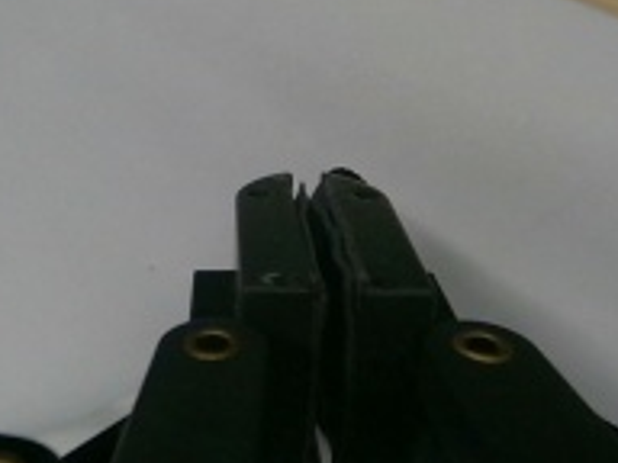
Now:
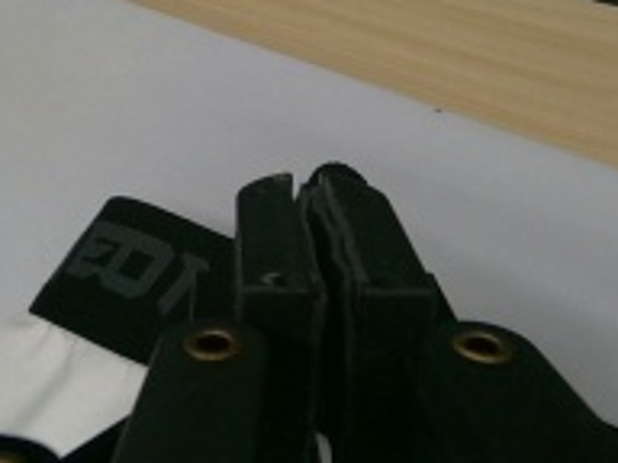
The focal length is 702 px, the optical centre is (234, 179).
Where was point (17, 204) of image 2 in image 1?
hidden
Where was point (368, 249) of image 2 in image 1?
on the gripper
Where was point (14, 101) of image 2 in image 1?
[450, 183]
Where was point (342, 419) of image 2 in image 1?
on the gripper
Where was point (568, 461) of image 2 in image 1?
on the gripper
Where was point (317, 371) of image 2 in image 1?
on the gripper
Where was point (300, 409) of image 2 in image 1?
on the gripper
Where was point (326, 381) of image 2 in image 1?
on the gripper
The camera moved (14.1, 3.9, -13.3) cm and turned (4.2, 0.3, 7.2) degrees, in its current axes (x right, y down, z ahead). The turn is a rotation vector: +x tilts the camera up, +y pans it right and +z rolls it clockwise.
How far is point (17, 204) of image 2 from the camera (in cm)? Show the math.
Same point in image 1: hidden, so can't triangulate
Estimated depth: about 25.3 cm
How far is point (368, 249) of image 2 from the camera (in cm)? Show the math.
Same point in image 1: it moves with the camera, so can't triangulate
Estimated depth: about 8.7 cm
